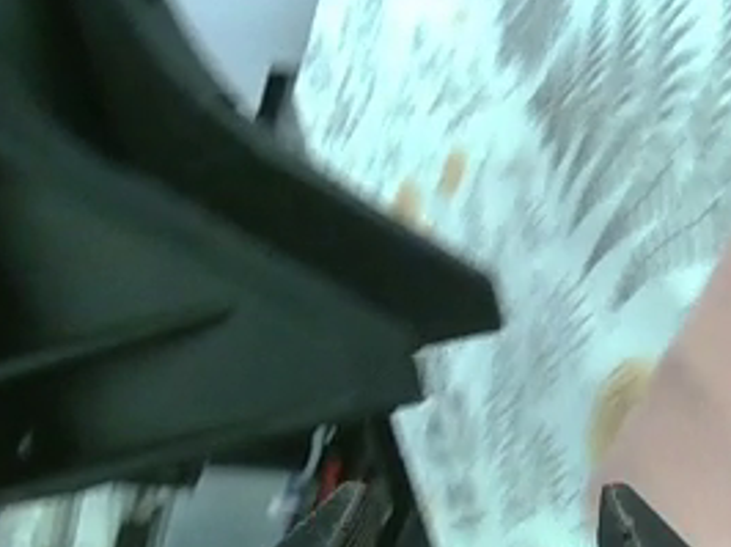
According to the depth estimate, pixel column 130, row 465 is 0.191 metres from the camera.
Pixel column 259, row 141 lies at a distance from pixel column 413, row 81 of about 0.265 metres.
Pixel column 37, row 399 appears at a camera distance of 0.201 metres.
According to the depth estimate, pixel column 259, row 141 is 0.239 metres from the camera.
